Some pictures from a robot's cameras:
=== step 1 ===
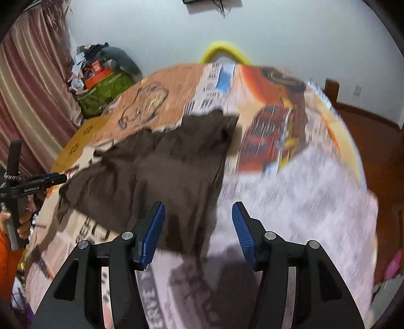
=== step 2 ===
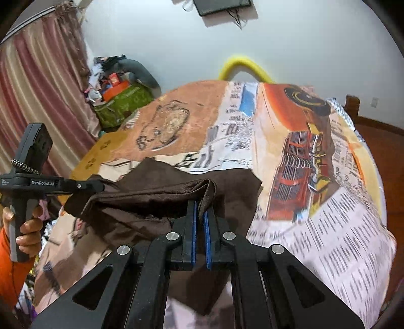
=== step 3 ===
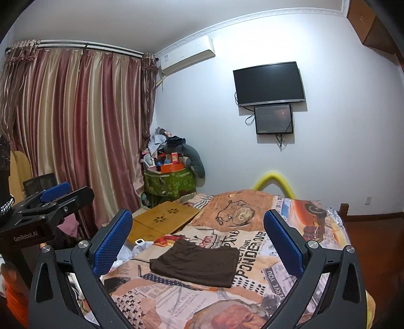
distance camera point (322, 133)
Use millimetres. 1140 mm
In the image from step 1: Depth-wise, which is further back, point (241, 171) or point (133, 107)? point (133, 107)
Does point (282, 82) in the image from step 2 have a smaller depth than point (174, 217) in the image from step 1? no
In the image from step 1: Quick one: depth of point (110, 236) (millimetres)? 179 mm
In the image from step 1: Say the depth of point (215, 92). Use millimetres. 394 mm
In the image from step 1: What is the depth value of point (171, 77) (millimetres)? 529 mm
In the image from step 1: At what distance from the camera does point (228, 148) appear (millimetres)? 210 mm
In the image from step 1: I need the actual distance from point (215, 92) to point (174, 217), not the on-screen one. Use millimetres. 361 mm
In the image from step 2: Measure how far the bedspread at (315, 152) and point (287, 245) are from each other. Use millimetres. 211 mm
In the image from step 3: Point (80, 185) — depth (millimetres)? 1352 mm
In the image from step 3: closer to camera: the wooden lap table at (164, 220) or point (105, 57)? the wooden lap table at (164, 220)
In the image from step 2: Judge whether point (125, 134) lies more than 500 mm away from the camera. yes
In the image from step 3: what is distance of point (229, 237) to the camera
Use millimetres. 622 mm
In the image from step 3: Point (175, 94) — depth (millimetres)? 2048 mm
